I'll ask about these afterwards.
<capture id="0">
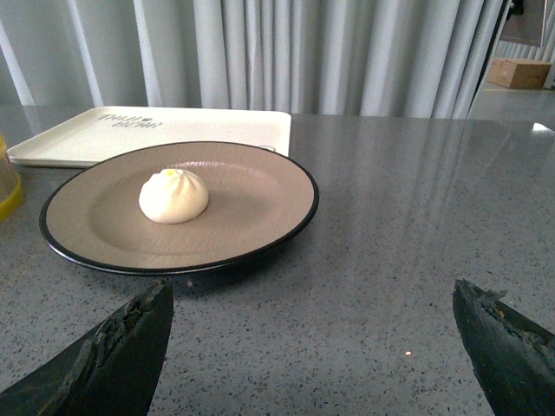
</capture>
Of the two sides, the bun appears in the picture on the left.
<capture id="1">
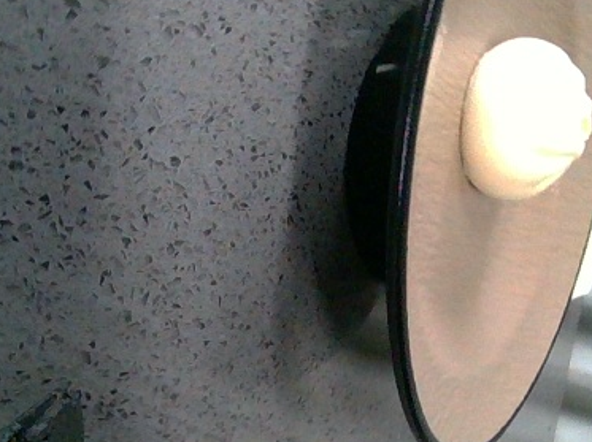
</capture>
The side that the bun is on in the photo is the right.
